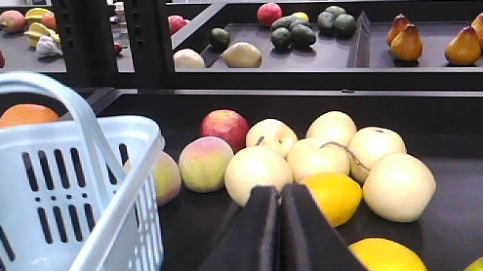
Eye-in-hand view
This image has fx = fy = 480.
- what sideways move puts the gripper in line with the basket handle located at 12,81? Tell me briefly.
- I'd say 215 mm to the left.
- How much reach is still needed along the approach axis to get level with the basket handle located at 12,81? Tell me briefly.
- It's 283 mm.
